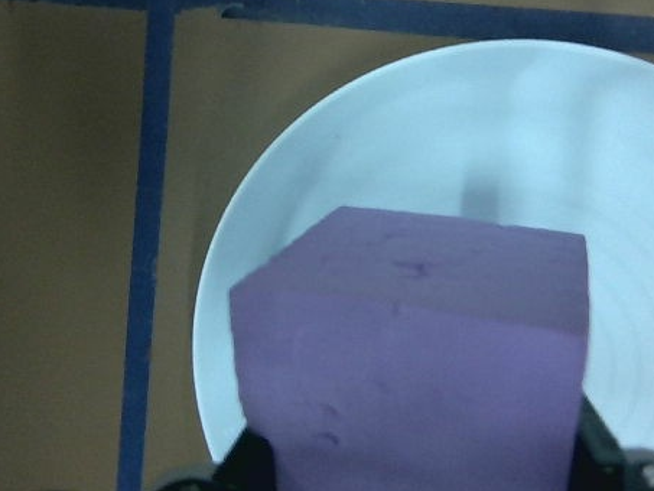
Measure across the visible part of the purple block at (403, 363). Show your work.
Actual size ≈ 6.5 cm
Opposite edges: (236, 363), (585, 363)
Apparent size = 585 − 236 = 349 px
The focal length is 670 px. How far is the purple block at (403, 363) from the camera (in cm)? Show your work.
Distance from the camera = focal length × actual size / apparent size = 670 × 6.5 / 349 = 12.5 cm
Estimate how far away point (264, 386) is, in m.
0.13
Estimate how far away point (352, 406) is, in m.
0.13
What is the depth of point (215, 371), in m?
0.21
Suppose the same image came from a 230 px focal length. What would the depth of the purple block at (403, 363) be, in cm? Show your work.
Distance from the camera = focal length × actual size / apparent size = 230 × 6.5 / 349 = 4.3 cm
